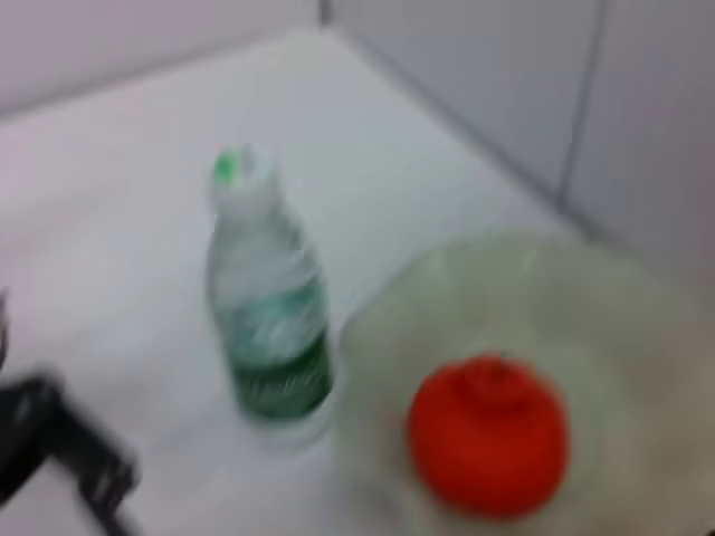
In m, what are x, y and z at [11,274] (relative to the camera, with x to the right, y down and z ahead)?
(-0.273, 0.003, 0.528)

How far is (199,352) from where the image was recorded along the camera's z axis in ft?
1.515

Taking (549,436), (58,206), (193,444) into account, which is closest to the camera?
(549,436)

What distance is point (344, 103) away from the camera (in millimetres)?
666

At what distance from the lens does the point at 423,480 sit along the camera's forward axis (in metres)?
0.354

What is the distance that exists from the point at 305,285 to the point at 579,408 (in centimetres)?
18.8

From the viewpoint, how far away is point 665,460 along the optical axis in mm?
375

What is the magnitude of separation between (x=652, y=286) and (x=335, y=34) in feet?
1.638

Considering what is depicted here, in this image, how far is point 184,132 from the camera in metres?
0.649

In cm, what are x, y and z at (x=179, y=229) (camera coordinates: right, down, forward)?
(-15.1, -3.3, 55.2)

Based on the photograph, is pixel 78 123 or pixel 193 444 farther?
pixel 78 123

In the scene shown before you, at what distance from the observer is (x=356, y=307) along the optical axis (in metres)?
0.478

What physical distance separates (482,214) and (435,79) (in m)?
0.157

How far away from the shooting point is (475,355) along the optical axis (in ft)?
1.433

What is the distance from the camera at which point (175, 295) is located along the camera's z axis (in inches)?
19.72

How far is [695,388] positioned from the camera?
38.8cm

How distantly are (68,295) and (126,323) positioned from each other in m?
0.059

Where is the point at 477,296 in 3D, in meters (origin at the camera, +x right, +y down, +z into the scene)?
(0.073, 0.017, 0.437)

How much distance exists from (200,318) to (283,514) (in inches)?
6.37

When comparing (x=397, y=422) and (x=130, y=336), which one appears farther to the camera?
(x=130, y=336)

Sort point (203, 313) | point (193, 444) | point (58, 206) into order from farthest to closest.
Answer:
1. point (58, 206)
2. point (203, 313)
3. point (193, 444)

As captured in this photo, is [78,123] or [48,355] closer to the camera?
[48,355]

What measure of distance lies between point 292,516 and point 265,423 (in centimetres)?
5.2
